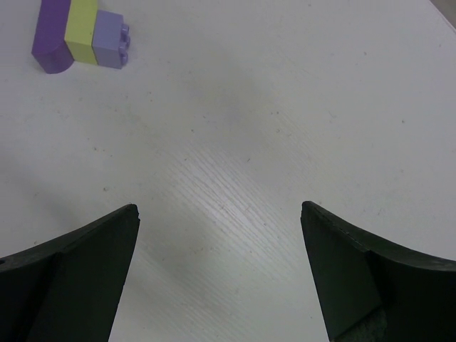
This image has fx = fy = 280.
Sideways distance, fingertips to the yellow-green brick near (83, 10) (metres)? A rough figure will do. Left: 0.11 metres.
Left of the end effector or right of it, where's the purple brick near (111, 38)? Left.
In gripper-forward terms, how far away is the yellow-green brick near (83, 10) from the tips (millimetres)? 154 millimetres.
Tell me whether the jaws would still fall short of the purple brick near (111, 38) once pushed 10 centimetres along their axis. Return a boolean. True
